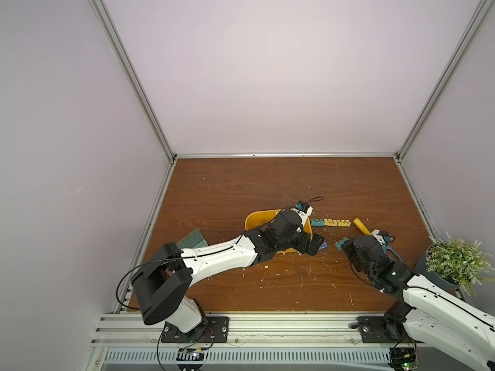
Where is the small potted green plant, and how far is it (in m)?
(475, 262), 0.684 m
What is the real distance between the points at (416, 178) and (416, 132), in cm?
23.0
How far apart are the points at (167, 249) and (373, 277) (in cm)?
49.6
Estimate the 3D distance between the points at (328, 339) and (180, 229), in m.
0.662
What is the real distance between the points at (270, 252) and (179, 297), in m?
0.239
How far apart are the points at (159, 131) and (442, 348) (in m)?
1.242
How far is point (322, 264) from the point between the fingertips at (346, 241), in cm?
12.4
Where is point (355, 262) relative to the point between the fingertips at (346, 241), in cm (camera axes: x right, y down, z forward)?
-1.2, 3.0, -12.3
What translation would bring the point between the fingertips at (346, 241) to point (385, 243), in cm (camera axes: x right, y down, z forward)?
9.2, -1.9, -9.3
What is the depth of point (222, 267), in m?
0.523
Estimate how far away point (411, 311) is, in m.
0.645
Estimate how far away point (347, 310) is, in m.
0.783
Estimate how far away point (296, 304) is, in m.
0.797
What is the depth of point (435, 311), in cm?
50.9
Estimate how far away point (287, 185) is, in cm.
112.8
